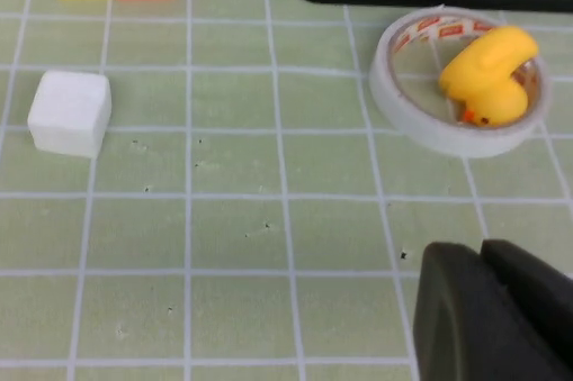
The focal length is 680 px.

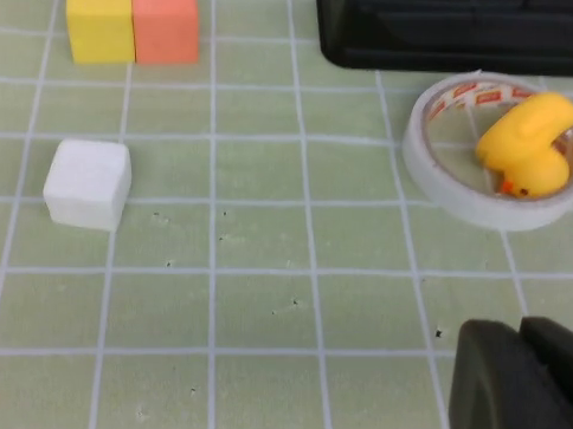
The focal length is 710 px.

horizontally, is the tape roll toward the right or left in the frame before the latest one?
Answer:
right
